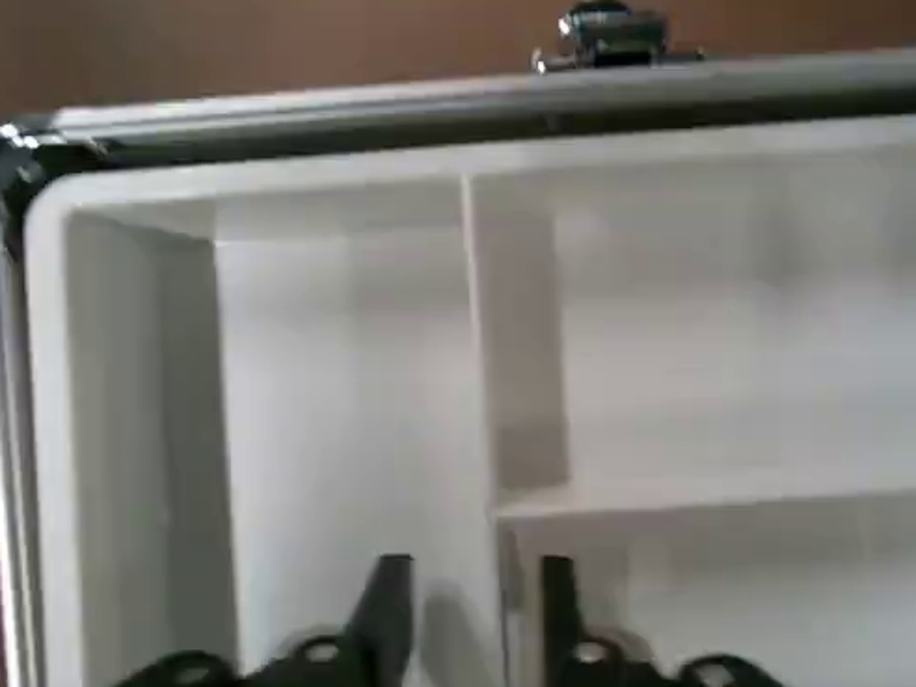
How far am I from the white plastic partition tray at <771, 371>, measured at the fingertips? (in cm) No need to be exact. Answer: 8
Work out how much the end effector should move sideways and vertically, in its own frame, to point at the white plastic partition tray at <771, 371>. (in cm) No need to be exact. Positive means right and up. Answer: (+7, +5)
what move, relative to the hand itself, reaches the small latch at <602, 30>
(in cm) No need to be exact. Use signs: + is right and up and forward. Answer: (+2, +12, +0)
